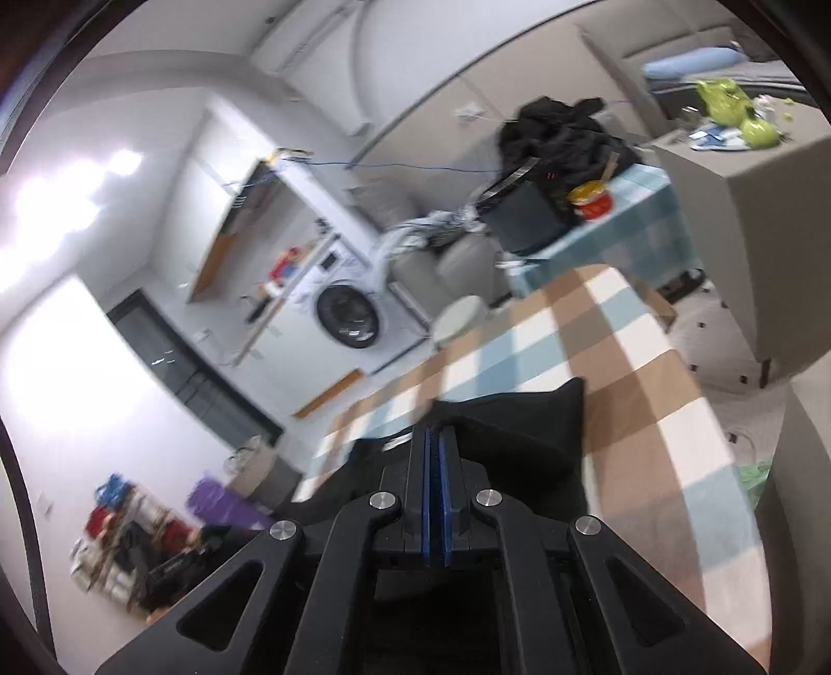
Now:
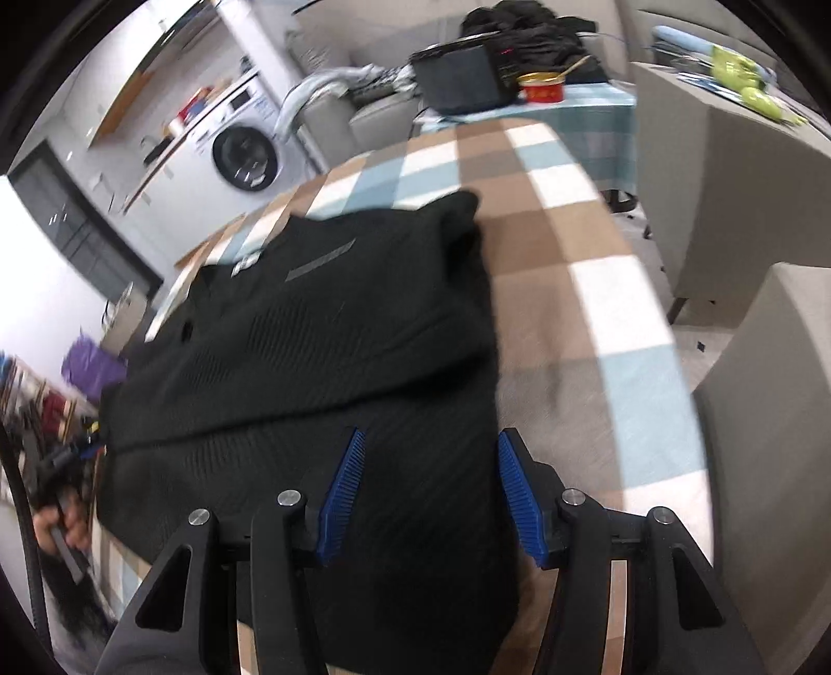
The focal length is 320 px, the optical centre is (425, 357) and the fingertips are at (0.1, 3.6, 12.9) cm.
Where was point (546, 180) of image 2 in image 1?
[630, 339]
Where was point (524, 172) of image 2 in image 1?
[612, 334]
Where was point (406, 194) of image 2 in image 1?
[526, 373]
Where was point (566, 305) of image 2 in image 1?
[657, 455]
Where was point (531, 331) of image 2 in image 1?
[637, 481]
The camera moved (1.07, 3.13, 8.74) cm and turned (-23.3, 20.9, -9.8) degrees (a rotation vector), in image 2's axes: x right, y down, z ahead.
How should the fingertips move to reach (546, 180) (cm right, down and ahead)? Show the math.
In image 1: (630, 339)
Lens distortion: too large to triangulate
Estimated depth ≈ 21.0 cm
Right of the camera ≈ 9.5 cm
Down from the camera ≈ -13.8 cm
Offset = (right, down, depth) − fingertips = (9.5, -13.8, 21.0) − (0.1, 3.6, 12.9) = (9.4, -17.4, 8.1) cm
Between the fingers? no
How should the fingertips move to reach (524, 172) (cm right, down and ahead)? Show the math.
In image 1: (612, 334)
Lens distortion: too large to triangulate
Estimated depth ≈ 22.7 cm
Right of the camera ≈ 8.3 cm
Down from the camera ≈ -15.5 cm
Offset = (right, down, depth) − fingertips = (8.3, -15.5, 22.7) − (0.1, 3.6, 12.9) = (8.2, -19.1, 9.8) cm
Between the fingers? no
